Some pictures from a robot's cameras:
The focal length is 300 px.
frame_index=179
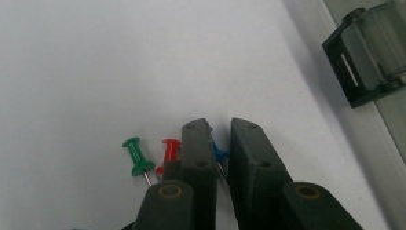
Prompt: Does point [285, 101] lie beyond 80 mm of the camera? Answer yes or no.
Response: yes

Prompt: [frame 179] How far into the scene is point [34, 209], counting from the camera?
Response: 109 mm

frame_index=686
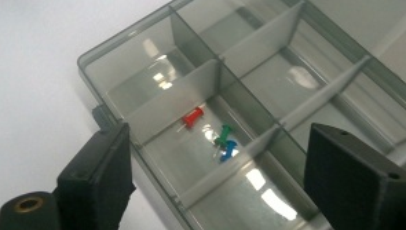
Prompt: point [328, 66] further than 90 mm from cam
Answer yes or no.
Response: yes

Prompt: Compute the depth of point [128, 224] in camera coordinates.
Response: 169 mm

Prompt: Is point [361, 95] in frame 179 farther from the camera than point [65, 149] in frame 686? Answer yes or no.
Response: no

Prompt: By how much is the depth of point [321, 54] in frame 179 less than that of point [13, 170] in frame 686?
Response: 63 mm

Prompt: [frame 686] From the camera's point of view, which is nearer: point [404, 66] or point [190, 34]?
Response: point [190, 34]

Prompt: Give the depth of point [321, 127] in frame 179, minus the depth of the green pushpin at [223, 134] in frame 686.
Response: -71 mm

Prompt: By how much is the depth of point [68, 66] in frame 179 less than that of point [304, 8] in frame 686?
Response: 63 mm

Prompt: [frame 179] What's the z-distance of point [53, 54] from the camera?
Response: 121 mm

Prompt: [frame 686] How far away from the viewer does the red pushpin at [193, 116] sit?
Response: 188 mm

